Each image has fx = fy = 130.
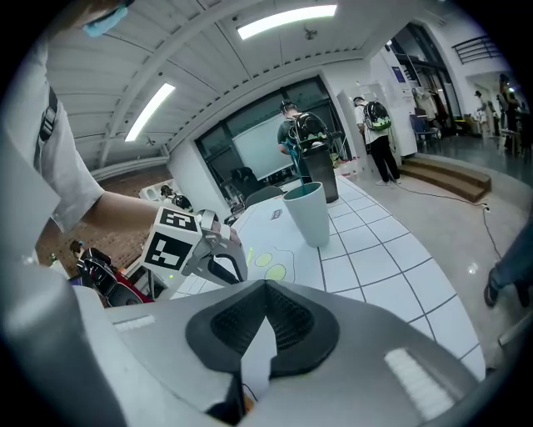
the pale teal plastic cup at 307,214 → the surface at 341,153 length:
3.37 meters.
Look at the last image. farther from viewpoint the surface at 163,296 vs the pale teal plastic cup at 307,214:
The surface at 163,296.
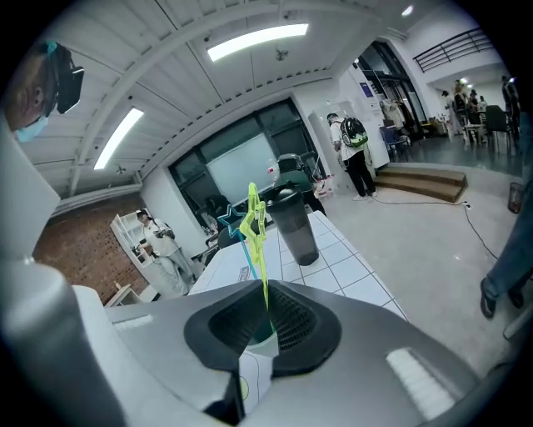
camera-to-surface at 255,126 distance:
2.67 meters.
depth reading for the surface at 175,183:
2.88 meters.
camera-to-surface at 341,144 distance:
1.66 meters.
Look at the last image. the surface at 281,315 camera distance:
0.08 meters.
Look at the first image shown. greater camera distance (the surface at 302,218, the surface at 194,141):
The surface at 194,141.
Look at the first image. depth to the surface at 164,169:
2.93 meters.
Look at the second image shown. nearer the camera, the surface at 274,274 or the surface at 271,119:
The surface at 274,274.
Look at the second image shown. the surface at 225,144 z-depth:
2.78 meters.
